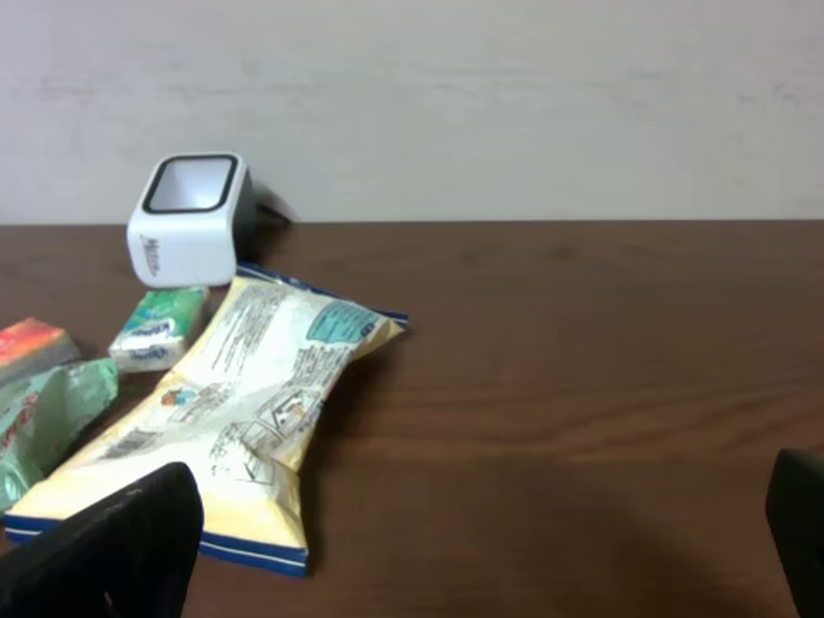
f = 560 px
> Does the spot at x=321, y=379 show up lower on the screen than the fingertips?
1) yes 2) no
2)
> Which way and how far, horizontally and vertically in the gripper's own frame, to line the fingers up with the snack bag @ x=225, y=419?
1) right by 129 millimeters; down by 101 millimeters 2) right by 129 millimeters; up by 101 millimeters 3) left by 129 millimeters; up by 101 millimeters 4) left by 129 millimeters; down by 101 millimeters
4)
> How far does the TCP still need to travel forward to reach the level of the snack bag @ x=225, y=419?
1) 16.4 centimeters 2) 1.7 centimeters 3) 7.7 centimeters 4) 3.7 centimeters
1)
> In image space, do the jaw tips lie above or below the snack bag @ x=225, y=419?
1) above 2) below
2)
